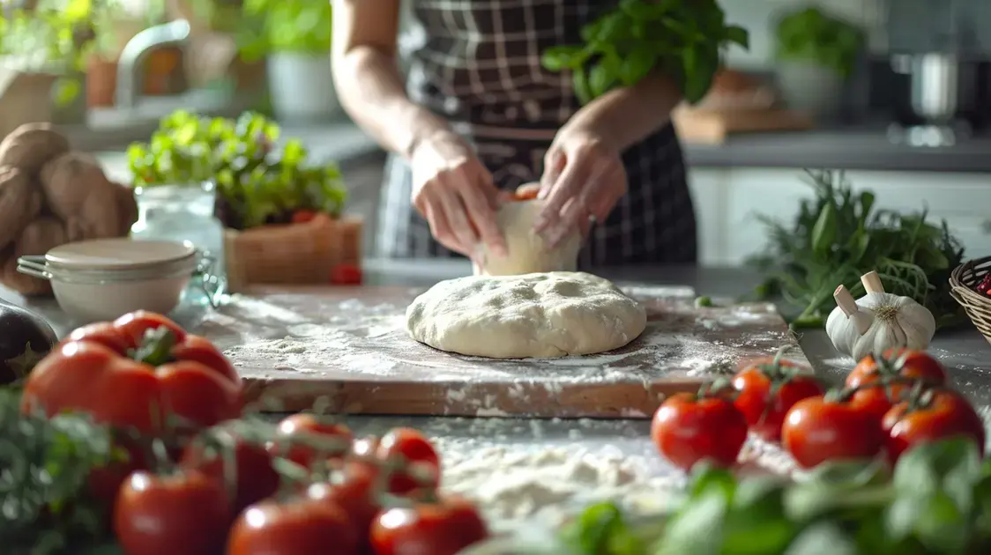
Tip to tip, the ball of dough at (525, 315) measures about 0.2 m.
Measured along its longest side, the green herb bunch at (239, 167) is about 0.2 m.
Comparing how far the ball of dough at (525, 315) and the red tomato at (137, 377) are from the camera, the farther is the ball of dough.
